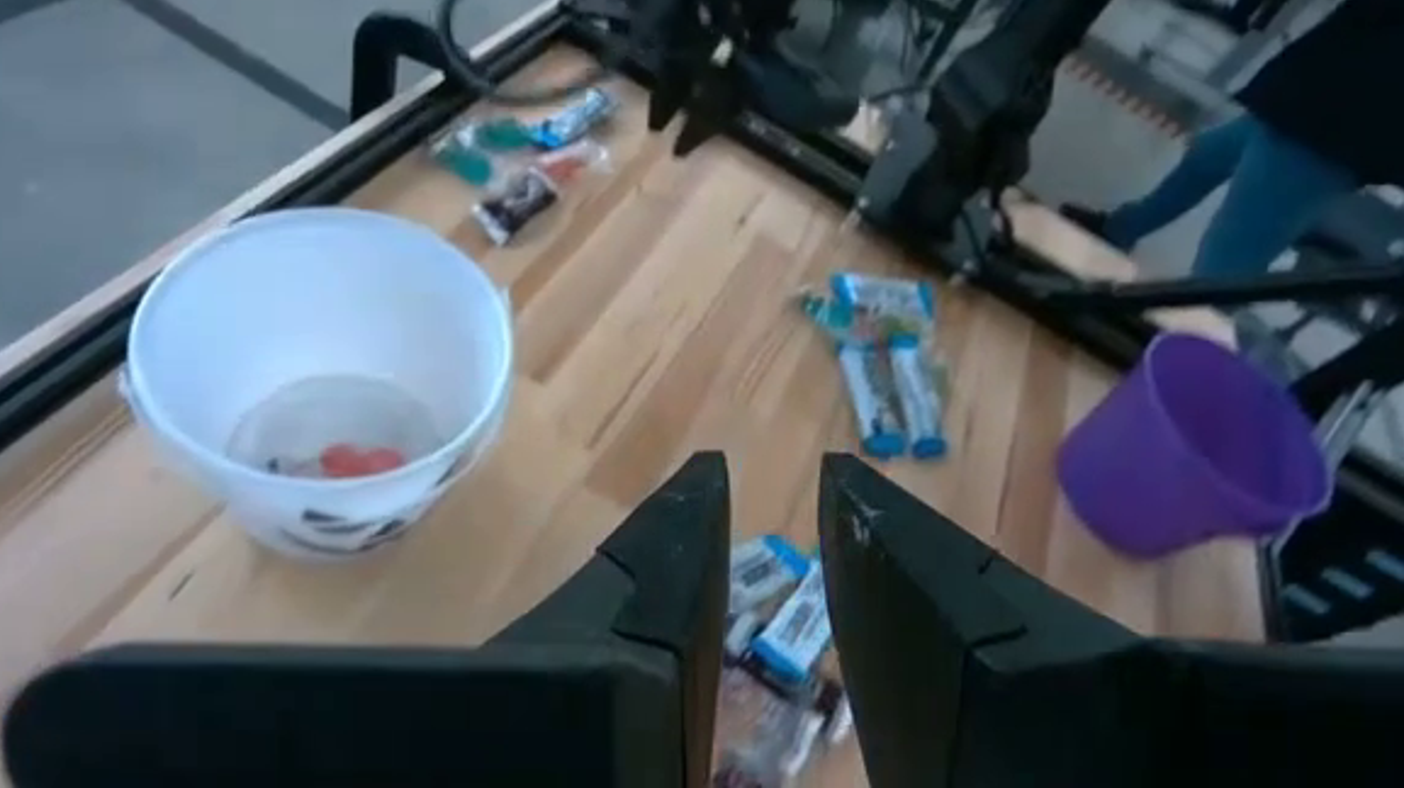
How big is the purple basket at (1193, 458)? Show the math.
Actual size ≈ 16.2 cm
Edge pixels: (1123, 551), (1274, 382)
Apparent size = √((1274 − 1123)² + (551 − 382)²) = 227 px
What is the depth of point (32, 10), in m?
1.679
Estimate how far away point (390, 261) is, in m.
0.393
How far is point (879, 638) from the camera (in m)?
0.078
